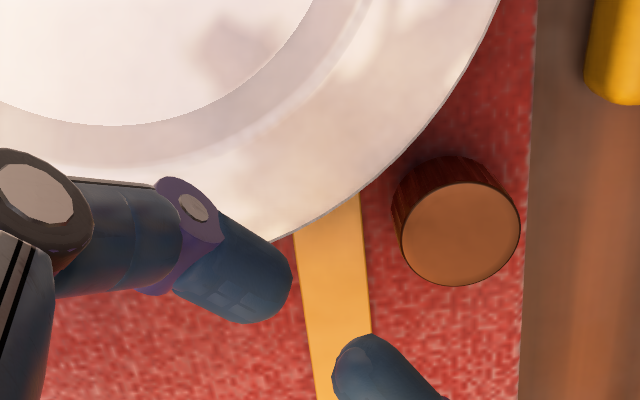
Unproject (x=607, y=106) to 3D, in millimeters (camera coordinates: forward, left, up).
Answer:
(215, -109, 35)

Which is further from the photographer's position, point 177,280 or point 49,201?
point 177,280

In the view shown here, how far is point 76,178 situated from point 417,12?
114 mm

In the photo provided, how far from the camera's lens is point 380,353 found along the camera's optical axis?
0.502ft

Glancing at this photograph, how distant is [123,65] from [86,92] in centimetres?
1.6

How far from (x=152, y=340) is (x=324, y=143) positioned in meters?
0.123

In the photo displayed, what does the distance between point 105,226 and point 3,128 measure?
11.8cm

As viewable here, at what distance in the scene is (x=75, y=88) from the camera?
0.192 metres

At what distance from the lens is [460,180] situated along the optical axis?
0.189 meters

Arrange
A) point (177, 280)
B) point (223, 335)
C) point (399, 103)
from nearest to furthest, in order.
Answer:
point (177, 280)
point (399, 103)
point (223, 335)

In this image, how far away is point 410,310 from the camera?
243mm

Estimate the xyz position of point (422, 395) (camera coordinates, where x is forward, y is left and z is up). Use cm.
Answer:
(15.3, -2.7, -5.2)

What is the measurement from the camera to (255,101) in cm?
18.9

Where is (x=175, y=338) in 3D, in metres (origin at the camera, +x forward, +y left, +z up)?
(0.247, 0.063, -0.060)

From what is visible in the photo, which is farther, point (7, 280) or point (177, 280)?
point (177, 280)

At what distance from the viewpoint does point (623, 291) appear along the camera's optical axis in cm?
25.1

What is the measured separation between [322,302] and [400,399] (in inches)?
3.54

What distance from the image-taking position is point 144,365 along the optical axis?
0.253m

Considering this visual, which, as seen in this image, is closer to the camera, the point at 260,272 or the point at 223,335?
the point at 260,272

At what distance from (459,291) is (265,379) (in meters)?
0.095

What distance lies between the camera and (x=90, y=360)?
0.824 feet

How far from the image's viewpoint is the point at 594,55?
194mm

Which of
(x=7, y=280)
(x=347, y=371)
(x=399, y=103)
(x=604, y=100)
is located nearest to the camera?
(x=7, y=280)
